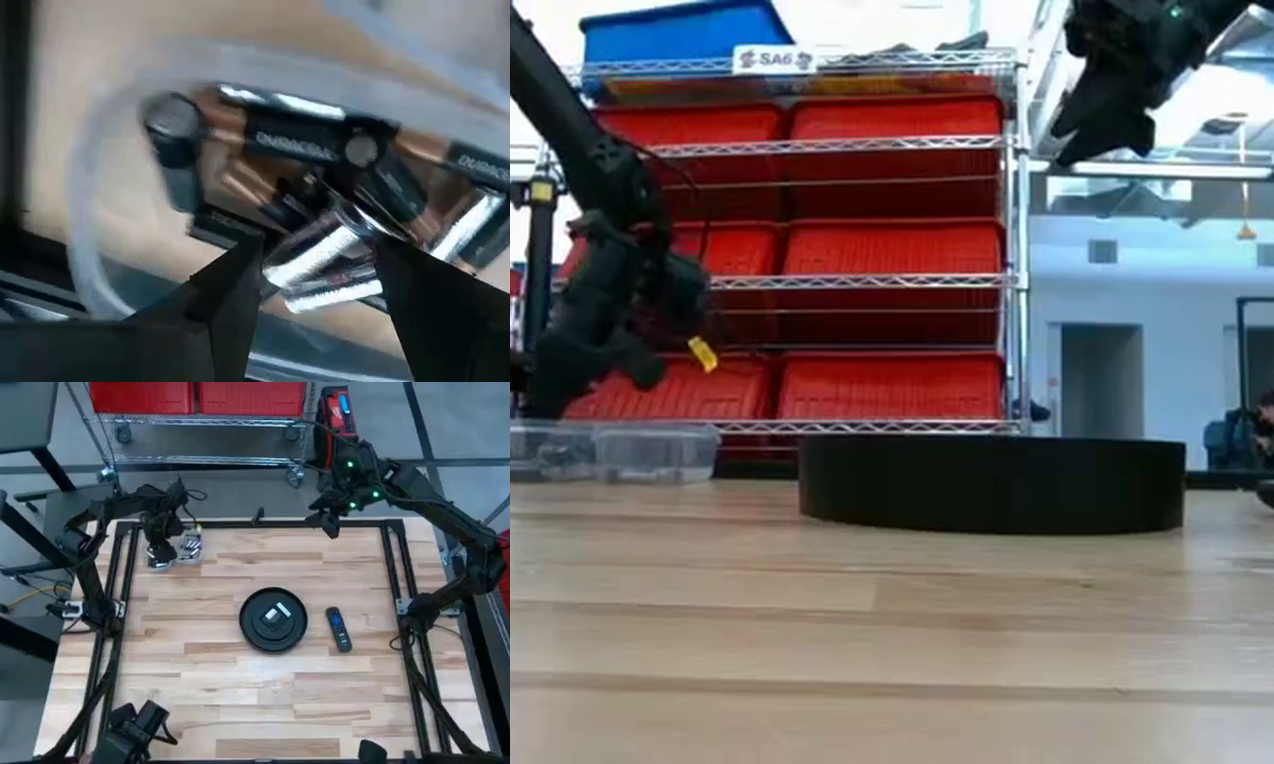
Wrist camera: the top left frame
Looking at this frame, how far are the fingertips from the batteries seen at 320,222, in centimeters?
1.0 cm
